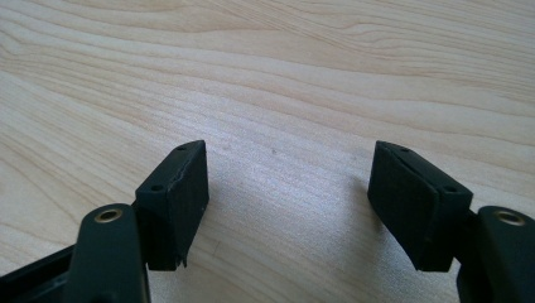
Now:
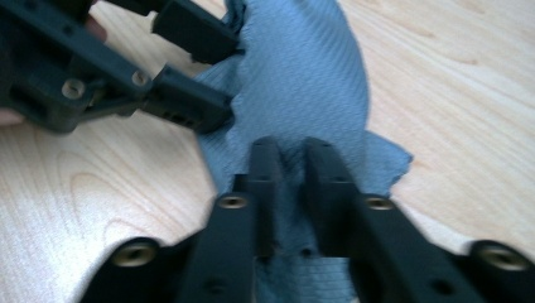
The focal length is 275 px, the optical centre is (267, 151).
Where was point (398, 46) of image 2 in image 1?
out of view
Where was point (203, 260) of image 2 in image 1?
on the gripper
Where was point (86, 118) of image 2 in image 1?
moved
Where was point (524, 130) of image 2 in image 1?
out of view
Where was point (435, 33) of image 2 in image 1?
out of view
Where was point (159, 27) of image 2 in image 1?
moved
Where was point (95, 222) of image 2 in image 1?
out of view
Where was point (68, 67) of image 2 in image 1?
moved
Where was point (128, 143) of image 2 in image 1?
out of view
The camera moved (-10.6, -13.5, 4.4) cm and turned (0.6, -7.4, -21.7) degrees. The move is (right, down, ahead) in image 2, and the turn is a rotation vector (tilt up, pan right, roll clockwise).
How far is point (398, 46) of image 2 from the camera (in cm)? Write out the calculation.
Same point in image 1: out of view, so can't triangulate
Estimated depth ≈ 18.3 cm
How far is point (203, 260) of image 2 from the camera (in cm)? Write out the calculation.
Same point in image 1: it moves with the camera, so can't triangulate
Estimated depth ≈ 5.0 cm
